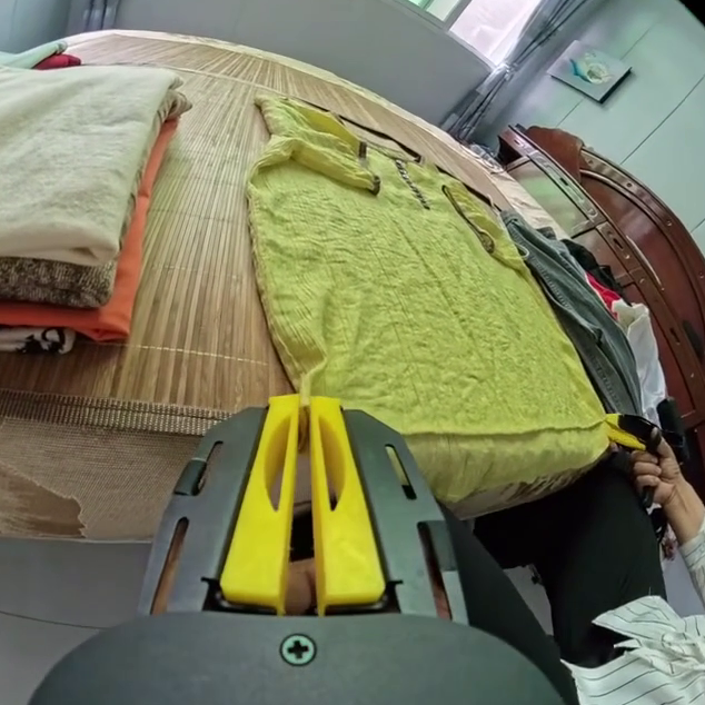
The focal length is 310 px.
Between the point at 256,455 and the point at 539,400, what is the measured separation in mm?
442

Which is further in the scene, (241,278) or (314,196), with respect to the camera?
(314,196)

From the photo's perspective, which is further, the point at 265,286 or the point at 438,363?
the point at 438,363

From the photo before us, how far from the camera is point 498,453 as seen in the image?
1.013 feet

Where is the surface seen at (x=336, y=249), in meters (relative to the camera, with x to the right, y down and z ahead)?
(-0.015, -0.113, 0.340)

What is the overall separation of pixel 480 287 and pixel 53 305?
0.52 meters

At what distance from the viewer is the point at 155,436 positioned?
0.499 ft

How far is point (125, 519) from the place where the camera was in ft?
0.57

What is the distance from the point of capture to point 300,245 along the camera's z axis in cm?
31.1

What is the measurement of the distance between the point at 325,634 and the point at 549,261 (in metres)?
0.99

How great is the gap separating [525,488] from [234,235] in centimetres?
50.8

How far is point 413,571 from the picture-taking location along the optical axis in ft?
0.20

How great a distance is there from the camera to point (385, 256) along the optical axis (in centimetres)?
38.8

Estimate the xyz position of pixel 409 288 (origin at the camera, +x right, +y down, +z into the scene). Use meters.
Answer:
(0.069, -0.076, 0.373)

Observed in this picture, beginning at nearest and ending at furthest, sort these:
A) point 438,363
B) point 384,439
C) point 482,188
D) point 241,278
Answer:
point 384,439 < point 241,278 < point 438,363 < point 482,188

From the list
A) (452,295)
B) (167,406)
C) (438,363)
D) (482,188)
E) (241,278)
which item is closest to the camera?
(167,406)

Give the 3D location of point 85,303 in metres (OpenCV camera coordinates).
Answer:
(-0.149, -0.035, 0.137)

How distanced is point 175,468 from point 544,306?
81.9 centimetres

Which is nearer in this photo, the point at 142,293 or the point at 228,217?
the point at 142,293

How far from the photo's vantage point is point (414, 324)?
1.107 ft

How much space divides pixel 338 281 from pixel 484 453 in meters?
0.22

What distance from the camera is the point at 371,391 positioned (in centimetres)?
25.2

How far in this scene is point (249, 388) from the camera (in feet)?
0.64
